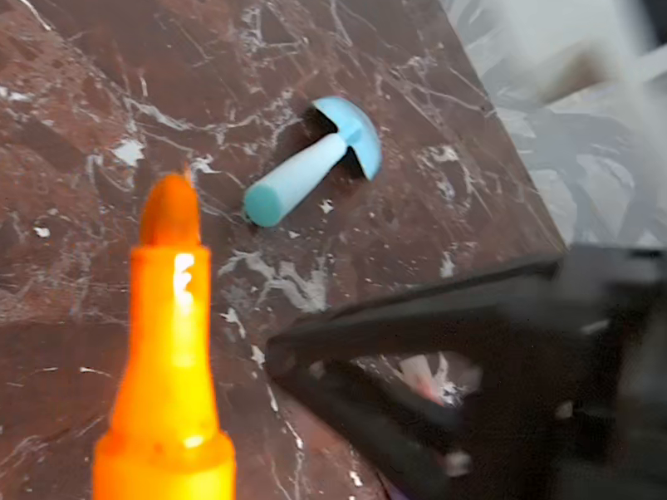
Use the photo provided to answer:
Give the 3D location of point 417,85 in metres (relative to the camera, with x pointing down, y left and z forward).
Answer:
(-0.153, -0.074, 0.636)

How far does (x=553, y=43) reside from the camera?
136 millimetres

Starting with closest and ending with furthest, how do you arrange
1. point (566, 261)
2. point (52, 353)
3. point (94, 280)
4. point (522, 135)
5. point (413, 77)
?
point (566, 261), point (52, 353), point (94, 280), point (413, 77), point (522, 135)

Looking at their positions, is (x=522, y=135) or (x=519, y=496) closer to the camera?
(x=519, y=496)

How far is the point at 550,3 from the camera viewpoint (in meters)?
0.135

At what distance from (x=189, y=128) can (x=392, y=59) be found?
32.7 centimetres

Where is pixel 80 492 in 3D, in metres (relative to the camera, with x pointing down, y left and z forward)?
(0.086, 0.094, 0.189)

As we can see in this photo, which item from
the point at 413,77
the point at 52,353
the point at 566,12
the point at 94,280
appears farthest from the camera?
the point at 413,77

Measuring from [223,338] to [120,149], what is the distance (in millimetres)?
110

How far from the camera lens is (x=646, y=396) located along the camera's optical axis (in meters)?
0.111

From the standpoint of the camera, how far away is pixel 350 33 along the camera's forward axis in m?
0.575

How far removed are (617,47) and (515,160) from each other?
2.049 ft

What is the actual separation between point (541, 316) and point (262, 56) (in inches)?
13.88

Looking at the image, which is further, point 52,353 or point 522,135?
point 522,135

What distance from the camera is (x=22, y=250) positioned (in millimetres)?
217

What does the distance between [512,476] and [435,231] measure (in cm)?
38.0

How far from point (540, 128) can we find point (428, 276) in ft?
1.384

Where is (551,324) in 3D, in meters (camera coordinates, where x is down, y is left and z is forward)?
(0.015, -0.043, 0.134)

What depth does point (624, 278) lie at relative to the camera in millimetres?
158

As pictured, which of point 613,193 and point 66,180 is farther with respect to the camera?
point 613,193

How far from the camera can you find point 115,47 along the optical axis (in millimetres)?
321

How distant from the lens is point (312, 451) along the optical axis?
29.4 centimetres

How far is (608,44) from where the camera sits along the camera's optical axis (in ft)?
0.434
